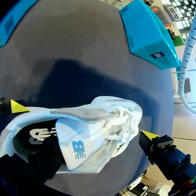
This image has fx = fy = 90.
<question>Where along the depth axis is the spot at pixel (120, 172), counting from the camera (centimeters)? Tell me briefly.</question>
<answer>Looking through the camera, the spot at pixel (120, 172) is about 23.0 cm away.</answer>
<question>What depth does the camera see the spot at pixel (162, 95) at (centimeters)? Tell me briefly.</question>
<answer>The range from the camera to the spot at pixel (162, 95) is 41.2 cm.</answer>
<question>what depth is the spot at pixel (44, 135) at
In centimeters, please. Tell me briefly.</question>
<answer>The distance between the lens and the spot at pixel (44, 135) is 10.6 cm.</answer>
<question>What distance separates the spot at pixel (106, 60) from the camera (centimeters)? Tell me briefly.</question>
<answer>The spot at pixel (106, 60) lies at roughly 21.7 cm from the camera.</answer>
